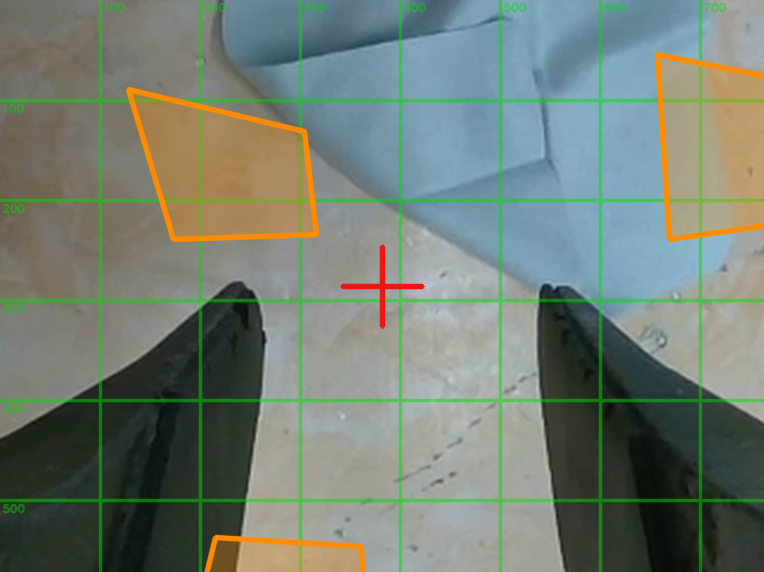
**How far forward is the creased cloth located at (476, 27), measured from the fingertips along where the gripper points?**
Around 90 millimetres forward.

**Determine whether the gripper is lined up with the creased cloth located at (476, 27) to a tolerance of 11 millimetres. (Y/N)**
N.

